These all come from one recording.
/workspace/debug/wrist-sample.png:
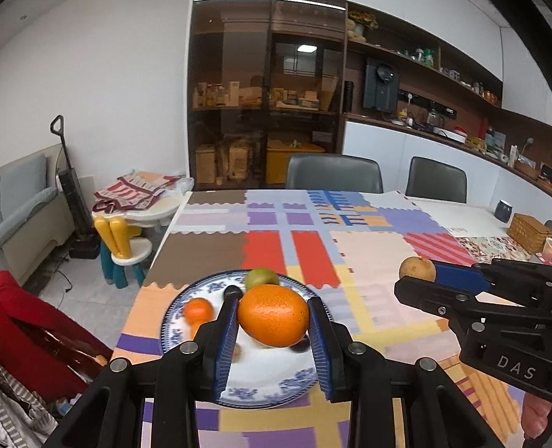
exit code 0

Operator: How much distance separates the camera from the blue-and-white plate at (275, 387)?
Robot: I'd estimate 20.5 centimetres.
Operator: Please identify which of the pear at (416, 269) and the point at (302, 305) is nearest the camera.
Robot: Pretty sure it's the point at (302, 305).
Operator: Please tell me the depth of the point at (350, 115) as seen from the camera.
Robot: About 115.0 centimetres.
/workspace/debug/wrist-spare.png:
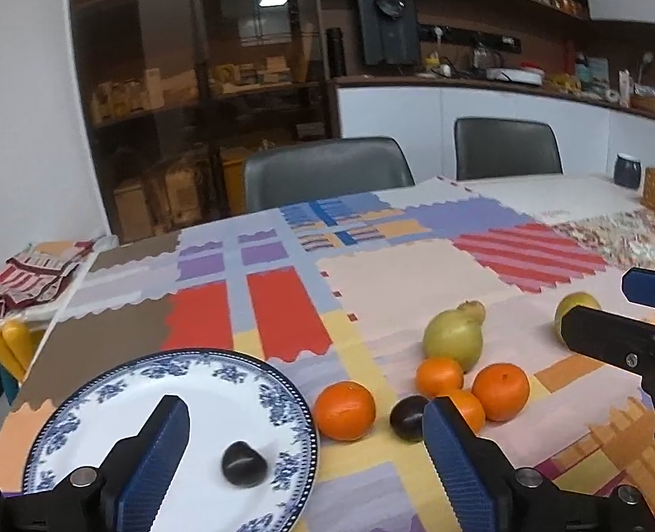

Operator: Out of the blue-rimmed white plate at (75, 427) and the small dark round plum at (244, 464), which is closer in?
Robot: The small dark round plum sits closer.
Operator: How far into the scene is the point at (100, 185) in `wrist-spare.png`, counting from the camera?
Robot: That's 111.0 centimetres.
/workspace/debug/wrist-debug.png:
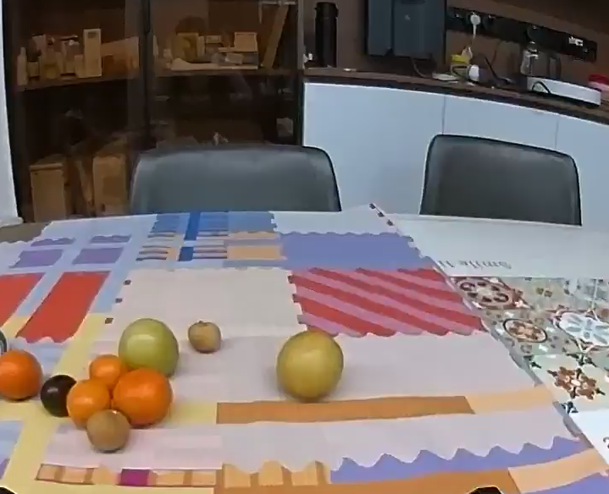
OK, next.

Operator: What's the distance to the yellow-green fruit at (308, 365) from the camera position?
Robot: Somewhere near 36.2 centimetres.
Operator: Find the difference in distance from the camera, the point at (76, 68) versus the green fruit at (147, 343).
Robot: The gap is 100.3 centimetres.
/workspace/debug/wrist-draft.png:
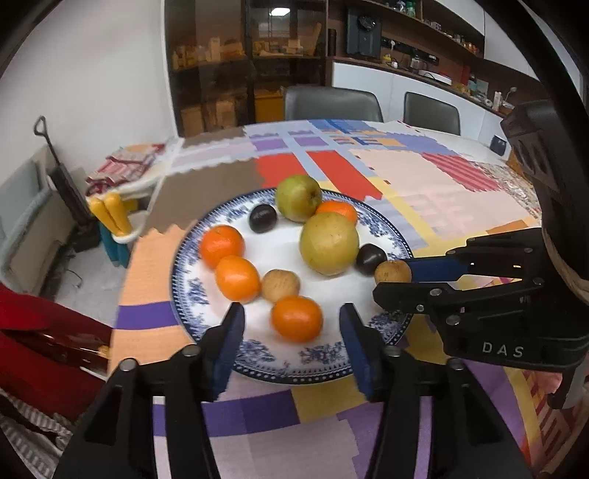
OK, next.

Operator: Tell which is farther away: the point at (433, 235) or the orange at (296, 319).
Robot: The point at (433, 235) lies farther out.
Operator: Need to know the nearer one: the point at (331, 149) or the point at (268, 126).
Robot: Should be the point at (331, 149).
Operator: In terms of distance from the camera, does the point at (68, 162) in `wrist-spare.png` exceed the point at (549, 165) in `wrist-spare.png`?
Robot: Yes
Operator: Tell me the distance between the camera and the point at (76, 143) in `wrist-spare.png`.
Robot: The depth is 127.1 centimetres.
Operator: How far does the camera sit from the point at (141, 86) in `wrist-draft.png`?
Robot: 90.2 centimetres, roughly.
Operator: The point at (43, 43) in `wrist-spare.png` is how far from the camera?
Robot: Looks like 104.0 centimetres.
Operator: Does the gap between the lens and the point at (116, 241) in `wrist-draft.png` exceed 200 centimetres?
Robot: No
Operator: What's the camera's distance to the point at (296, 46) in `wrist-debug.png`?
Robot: I'd estimate 138.7 centimetres.
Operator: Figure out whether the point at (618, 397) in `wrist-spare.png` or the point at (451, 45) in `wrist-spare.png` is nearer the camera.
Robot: Closer: the point at (618, 397) in `wrist-spare.png`
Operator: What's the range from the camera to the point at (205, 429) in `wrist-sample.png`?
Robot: 16.2 centimetres.
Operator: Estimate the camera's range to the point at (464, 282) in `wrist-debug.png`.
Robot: Around 62.4 centimetres.
